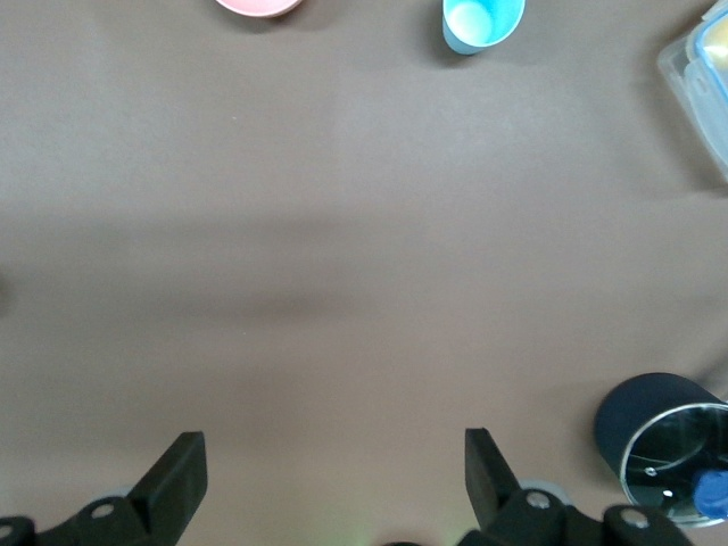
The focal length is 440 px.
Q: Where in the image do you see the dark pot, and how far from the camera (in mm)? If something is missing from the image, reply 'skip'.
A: (660, 445), 563 mm
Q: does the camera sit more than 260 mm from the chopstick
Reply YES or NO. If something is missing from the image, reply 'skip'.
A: skip
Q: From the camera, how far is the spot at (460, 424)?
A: 615 mm
